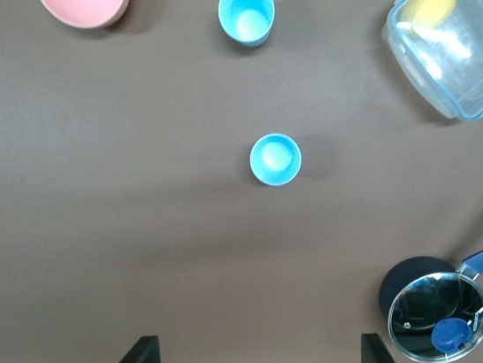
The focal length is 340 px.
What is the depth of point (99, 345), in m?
0.689
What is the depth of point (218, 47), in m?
0.554
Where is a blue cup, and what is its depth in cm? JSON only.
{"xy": [245, 19], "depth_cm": 53.1}
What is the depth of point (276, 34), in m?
0.548
